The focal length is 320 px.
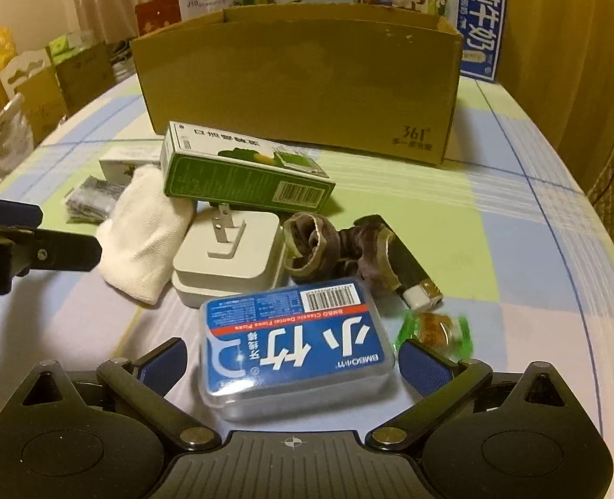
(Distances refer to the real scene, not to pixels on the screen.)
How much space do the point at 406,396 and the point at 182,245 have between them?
150mm

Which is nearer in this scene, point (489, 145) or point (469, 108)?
point (489, 145)

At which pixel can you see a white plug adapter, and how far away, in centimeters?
(232, 258), 17.6 centimeters

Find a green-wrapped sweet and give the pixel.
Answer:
(438, 328)

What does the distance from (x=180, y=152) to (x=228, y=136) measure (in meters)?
0.057

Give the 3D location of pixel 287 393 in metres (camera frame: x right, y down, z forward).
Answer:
(-0.007, 0.060, 0.126)

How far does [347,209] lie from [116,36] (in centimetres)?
195.4

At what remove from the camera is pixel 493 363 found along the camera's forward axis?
0.508 ft

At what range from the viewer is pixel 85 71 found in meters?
0.945

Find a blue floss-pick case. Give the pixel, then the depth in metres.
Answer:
[298, 345], 0.133 metres

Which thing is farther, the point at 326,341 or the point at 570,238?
the point at 570,238

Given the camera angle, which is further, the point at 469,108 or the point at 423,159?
the point at 469,108

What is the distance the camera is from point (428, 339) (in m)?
0.151

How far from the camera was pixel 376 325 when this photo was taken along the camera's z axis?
14.0 cm

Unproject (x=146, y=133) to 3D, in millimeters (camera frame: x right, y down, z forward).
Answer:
(-209, -156, 375)

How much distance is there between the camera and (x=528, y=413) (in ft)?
0.179

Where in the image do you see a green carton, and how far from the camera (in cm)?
[241,170], 19.3 cm

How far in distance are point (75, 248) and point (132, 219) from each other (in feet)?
0.224

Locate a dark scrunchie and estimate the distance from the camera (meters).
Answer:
(337,245), 0.159 meters

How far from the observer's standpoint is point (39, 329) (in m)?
0.168

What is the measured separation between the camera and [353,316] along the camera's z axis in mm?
143

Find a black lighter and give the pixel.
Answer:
(412,275)

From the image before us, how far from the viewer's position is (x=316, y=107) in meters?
0.285
